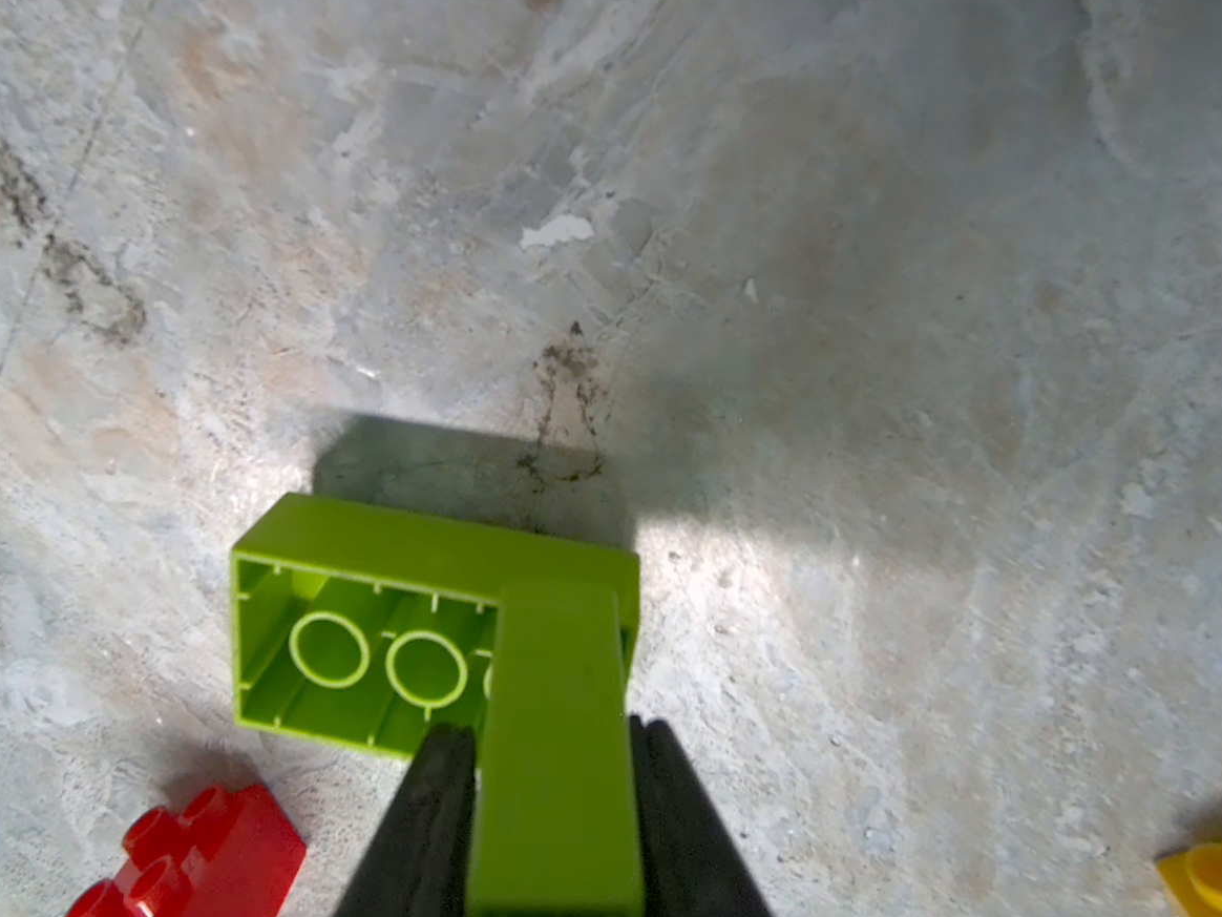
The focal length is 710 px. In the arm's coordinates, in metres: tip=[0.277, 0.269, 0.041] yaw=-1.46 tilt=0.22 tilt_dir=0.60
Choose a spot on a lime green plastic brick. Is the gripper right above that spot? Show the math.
Lime green plastic brick: at (372, 589)
Where the gripper would land: (560, 588)
Offset right in the picture ≈ -0.029 m
Offset up in the picture ≈ 0.008 m
Picture right, in the arm's axes = (cos(yaw), sin(yaw)) = (cos(-1.46), sin(-1.46)) = (0.111, -0.994)
Picture up, in the arm's axes = (-sin(yaw), cos(yaw)) = (0.994, 0.111)
Move = offset right * picture right + offset up * picture up = -0.029 * (0.111, -0.994) + 0.008 * (0.994, 0.111) = (0.005, 0.030) m
Goal = tip + move = (0.277, 0.269) + (0.005, 0.030) = (0.282, 0.299) m
Distance to move = sqrt(0.005^2 + 0.030^2) = 0.030 m
Lined up (within 0.02 m)? 0.030 >= 0.02, so no
